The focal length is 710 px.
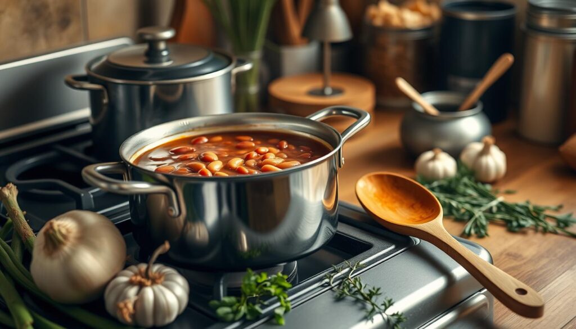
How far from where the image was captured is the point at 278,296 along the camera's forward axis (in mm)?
798

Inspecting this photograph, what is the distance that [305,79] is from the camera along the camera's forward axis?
5.59 ft

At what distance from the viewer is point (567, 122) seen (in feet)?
4.92

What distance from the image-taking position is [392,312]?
82cm

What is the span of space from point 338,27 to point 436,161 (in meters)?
0.41

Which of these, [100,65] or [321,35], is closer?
[100,65]

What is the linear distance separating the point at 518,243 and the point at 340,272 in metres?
0.38

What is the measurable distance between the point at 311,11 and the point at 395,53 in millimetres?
255

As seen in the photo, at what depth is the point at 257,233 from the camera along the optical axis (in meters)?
0.80

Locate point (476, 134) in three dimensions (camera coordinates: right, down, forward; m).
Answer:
(0.37, -0.06, 1.42)

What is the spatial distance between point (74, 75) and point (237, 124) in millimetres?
396

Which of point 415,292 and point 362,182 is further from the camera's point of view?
point 362,182

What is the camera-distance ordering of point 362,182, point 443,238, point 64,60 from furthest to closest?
point 64,60 → point 362,182 → point 443,238

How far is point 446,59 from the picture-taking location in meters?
1.68

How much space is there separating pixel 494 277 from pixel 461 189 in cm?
45

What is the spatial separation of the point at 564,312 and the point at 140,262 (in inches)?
21.6

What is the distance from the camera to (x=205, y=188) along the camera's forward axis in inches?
30.5

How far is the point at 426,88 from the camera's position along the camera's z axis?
5.88ft

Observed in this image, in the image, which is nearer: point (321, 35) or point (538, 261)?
point (538, 261)

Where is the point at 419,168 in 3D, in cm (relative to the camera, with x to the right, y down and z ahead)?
(25, 1, 135)

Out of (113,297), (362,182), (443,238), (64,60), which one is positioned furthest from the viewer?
(64,60)

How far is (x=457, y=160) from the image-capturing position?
1.42m

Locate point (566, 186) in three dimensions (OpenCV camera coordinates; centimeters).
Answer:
(52, 4, 133)
